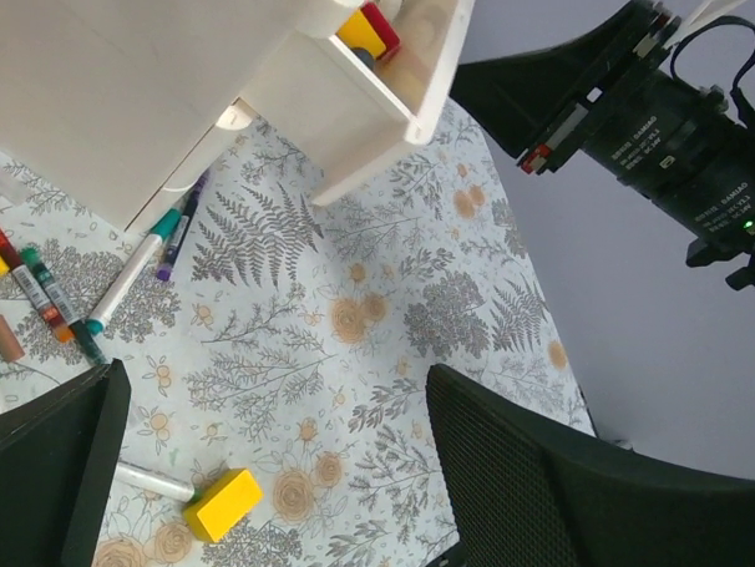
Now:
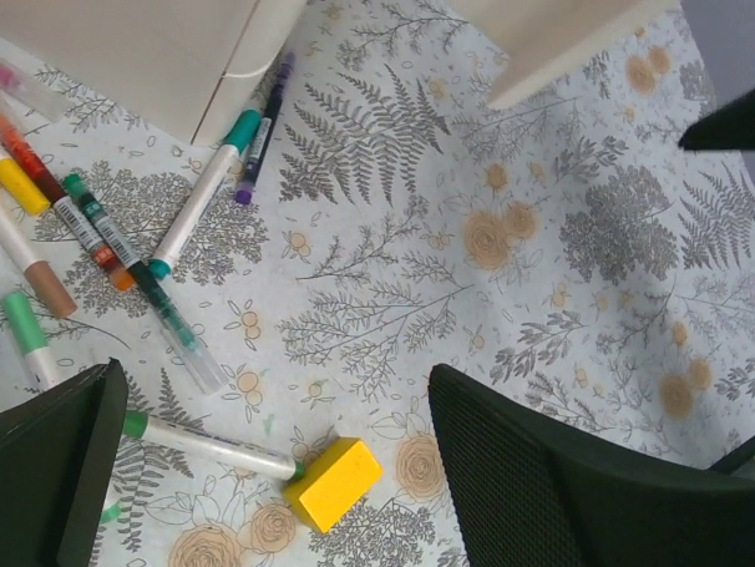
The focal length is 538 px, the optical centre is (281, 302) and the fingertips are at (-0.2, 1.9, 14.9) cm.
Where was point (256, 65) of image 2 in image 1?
[184, 184]
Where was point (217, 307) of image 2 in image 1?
[137, 360]
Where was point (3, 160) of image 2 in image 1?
out of view
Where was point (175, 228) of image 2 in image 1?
[109, 296]
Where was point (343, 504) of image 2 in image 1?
[231, 519]
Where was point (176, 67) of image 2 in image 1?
[124, 178]
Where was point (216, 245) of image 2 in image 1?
[139, 311]
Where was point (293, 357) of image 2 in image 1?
[196, 403]
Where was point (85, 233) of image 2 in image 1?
[37, 295]
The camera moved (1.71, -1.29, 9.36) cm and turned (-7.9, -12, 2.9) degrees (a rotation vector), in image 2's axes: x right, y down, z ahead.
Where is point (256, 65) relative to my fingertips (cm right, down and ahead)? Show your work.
In image 1: (184, 184)
Lens distortion: small
With the camera's turn undone = (184, 184) rotated by (7.9, 12, -2.9) degrees = (288, 108)
Parallax in y = 108 − 65 = 43 px
Pixels from centre = 108 − 302 = -194 px
Depth = (focal length × move down − pixels from centre × move ahead) ÷ parallax = (538 × (-1.29) − (-194) × 9.36) ÷ 43 = (-694.02 − (-1815.84)) ÷ 43 = 1121.82 ÷ 43 = 26.1 cm
Right of the camera = (x − centre x) × depth ÷ focal length = (256 − 281) × 26.1 ÷ 538 = -1.2 cm
Down from the camera = (y − centre y) × depth ÷ focal length = (65 − 302) × 26.1 ÷ 538 = -11.5 cm
From the fingertips = (right, down, depth) − fingertips = (-1.2, -11.5, 26.1) − (-0.2, 1.9, 14.9) = (-1.0, -13.4, 11.2) cm
Would the fingertips close on that exact spot? no
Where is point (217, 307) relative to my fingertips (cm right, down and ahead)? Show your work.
In image 1: (137, 360)
Lens distortion: small
With the camera's turn undone = (137, 360) rotated by (7.9, 12, -2.9) degrees = (255, 289)
Parallax in x = 255 − 217 = 38 px
Pixels from centre = 255 − 281 = -26 px
Depth = (focal length × move right − pixels from centre × move ahead) ÷ parallax = (538 × 1.71 − (-26) × 9.36) ÷ 38 = (919.98 − (-243.36)) ÷ 38 = 1163.34 ÷ 38 = 30.6 cm
Right of the camera = (x − centre x) × depth ÷ focal length = (217 − 281) × 30.6 ÷ 538 = -3.6 cm
Down from the camera = (y − centre y) × depth ÷ focal length = (307 − 302) × 30.6 ÷ 538 = 0.3 cm
From the fingertips = (right, down, depth) − fingertips = (-3.6, 0.3, 30.6) − (-0.2, 1.9, 14.9) = (-3.4, -1.6, 15.7) cm
Would the fingertips close on that exact spot? no
